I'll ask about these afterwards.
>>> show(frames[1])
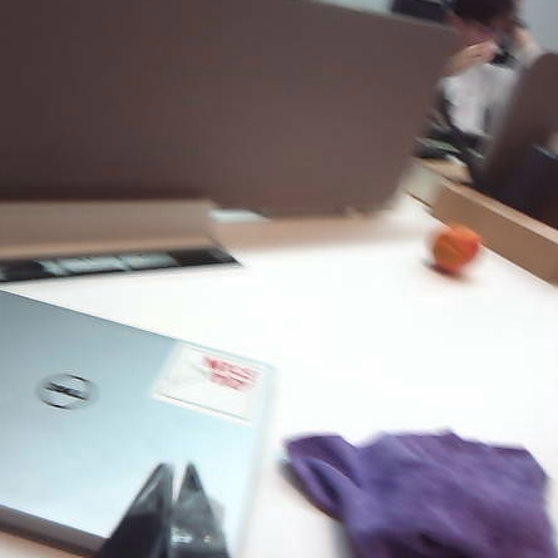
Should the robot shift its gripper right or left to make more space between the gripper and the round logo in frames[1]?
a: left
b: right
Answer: b
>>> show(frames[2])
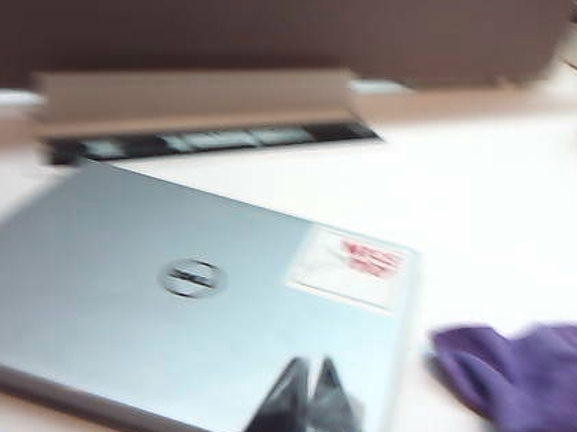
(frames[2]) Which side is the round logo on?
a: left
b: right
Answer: a
